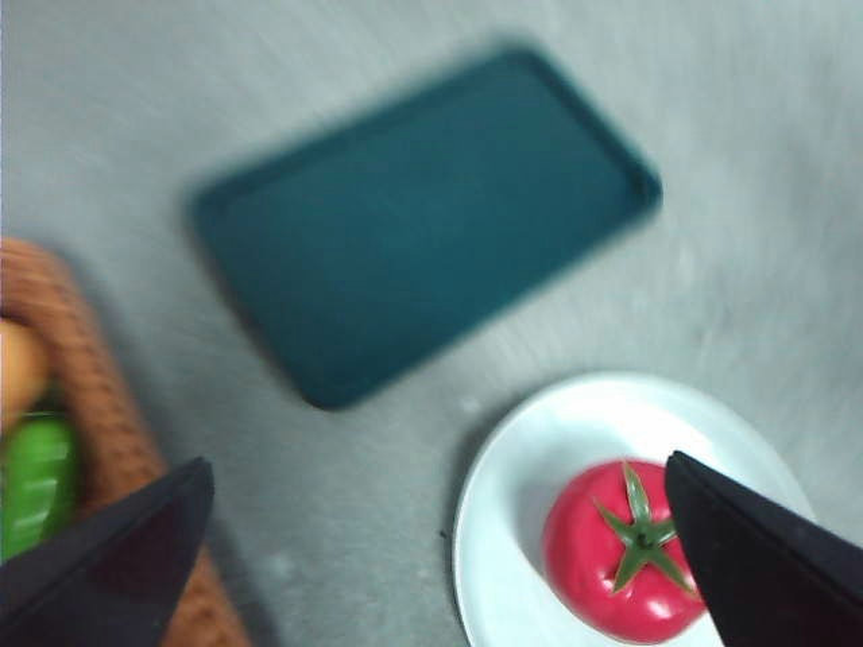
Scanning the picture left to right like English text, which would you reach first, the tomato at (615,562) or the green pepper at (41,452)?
the green pepper
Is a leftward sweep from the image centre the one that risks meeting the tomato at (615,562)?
no
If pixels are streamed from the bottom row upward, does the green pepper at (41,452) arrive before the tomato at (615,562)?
no
